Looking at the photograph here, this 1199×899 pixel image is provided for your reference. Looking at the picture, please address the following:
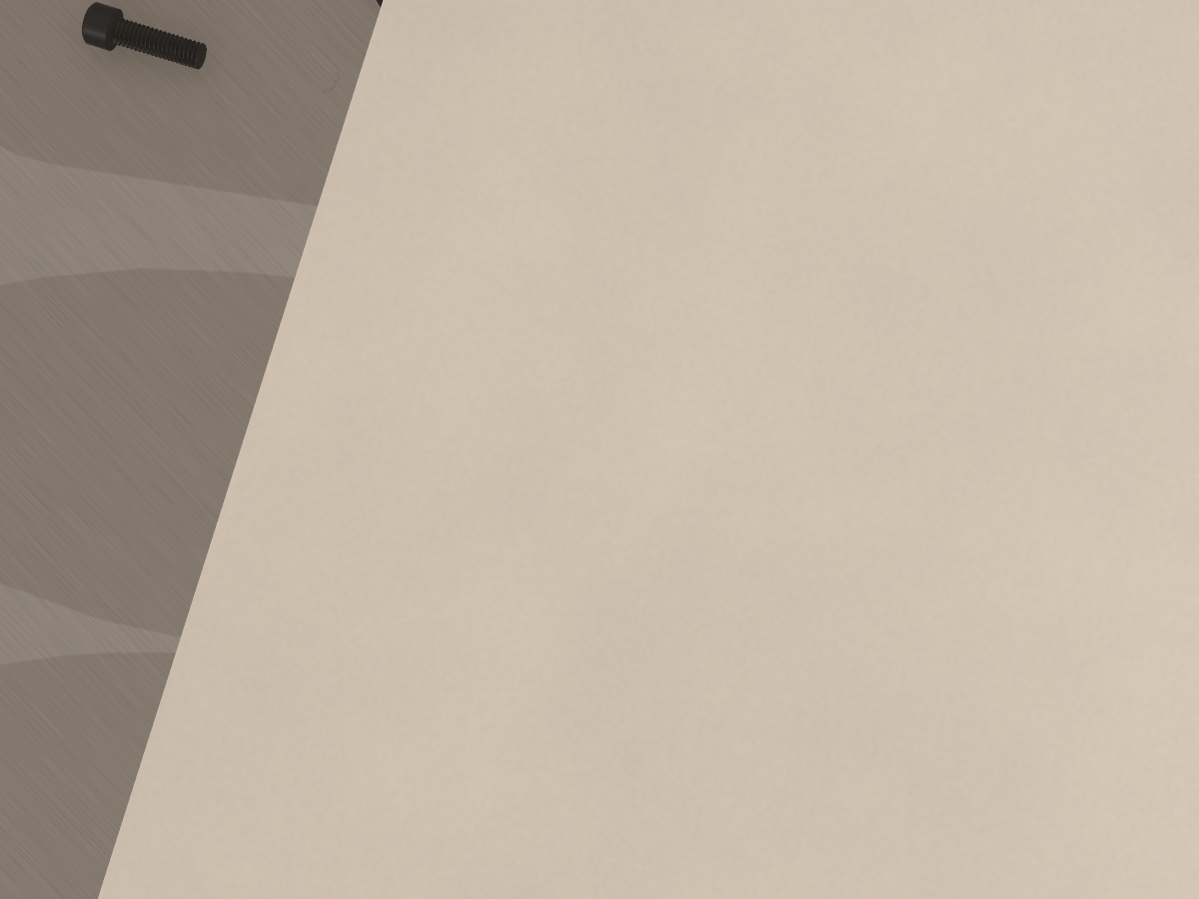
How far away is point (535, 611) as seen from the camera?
19.4 centimetres

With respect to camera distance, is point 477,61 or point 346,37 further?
point 346,37

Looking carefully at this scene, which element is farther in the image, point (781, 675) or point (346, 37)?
point (346, 37)

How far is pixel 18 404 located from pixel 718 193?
22.0 centimetres

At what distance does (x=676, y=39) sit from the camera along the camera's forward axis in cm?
19.8

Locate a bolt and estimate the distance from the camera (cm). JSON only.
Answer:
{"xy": [139, 37], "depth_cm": 36.4}

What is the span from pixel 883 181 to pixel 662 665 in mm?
62

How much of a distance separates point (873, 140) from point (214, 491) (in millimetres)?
208

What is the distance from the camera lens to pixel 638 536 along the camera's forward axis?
0.195 meters

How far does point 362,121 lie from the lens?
19.8cm

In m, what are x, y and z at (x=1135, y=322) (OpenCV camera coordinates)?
(0.063, -0.015, 0.196)

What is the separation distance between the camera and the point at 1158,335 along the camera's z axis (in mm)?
196

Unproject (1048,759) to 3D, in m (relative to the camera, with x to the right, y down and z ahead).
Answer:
(0.052, 0.036, 0.193)

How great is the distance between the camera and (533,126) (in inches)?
7.79

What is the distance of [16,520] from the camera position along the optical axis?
36.4 cm

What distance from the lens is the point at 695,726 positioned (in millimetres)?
193

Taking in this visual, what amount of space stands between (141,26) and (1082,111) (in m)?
0.234
